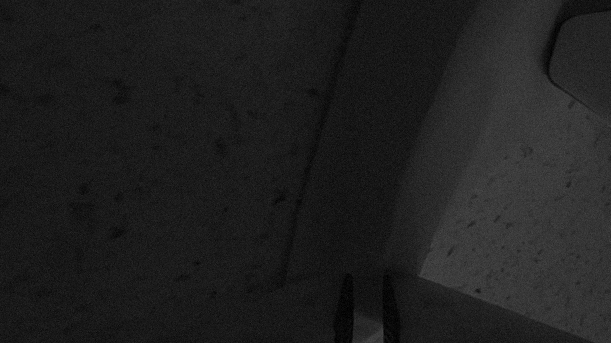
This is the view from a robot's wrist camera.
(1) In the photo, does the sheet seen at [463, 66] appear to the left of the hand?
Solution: Nope.
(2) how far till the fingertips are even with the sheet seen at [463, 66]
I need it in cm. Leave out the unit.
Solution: 2.7
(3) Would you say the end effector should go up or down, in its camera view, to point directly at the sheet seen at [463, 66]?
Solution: up
